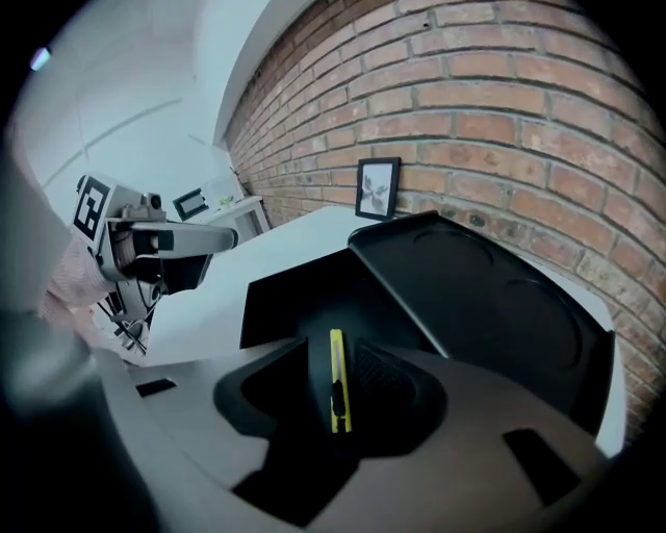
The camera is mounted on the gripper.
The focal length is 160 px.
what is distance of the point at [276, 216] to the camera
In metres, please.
The camera is 1.042 metres from the point at [276, 216].
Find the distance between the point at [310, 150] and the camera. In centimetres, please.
Roughly 48.7 centimetres.
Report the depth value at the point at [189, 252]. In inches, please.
4.4 inches.
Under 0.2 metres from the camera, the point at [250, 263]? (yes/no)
no
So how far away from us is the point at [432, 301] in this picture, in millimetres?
The point at [432, 301] sits about 94 millimetres away.
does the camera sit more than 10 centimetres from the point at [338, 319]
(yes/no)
yes
